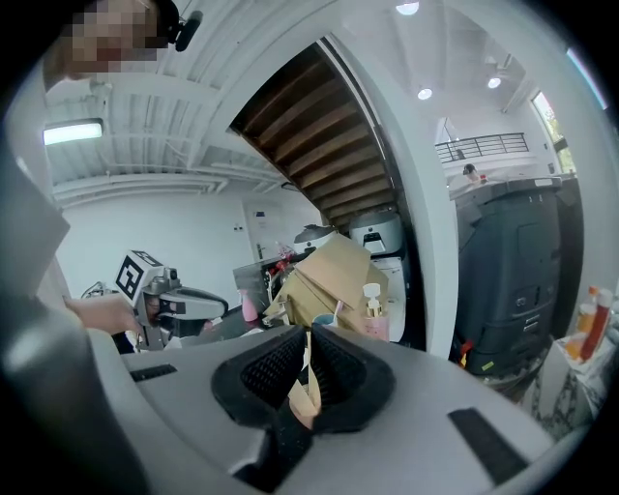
<question>Report the depth value at point [424, 240]. (in meters)</question>
<answer>0.74 m</answer>
<question>I'd like the distance from the camera to point [432, 335]. (in meters)</question>
<answer>0.50 m</answer>
<question>How far off is point [198, 189] from whoever took this picture (meters)?</question>
<answer>2.02 m</answer>
<question>What's the z-distance of point [195, 165] from the camera (meters)?</question>
<answer>1.57 m</answer>
<question>I need to know if point [394, 206] is closer than 1 m to the camera. True or false?</question>
<answer>False</answer>
<question>Not the pixel distance, the real one: how far is point [376, 225] from point [394, 206] (meters)?</question>
<answer>1.11 m</answer>
